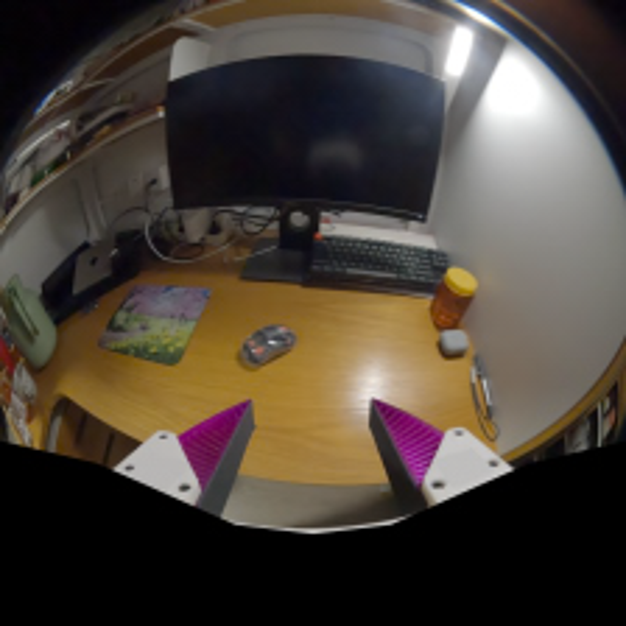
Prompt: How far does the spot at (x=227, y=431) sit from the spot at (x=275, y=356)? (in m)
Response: 0.305 m

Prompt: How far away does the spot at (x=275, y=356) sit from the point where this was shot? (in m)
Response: 0.417 m

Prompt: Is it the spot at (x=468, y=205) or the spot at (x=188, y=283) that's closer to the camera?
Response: the spot at (x=468, y=205)

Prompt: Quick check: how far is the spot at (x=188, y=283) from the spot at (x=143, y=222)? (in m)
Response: 0.496 m

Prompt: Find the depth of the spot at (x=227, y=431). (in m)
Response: 0.113 m

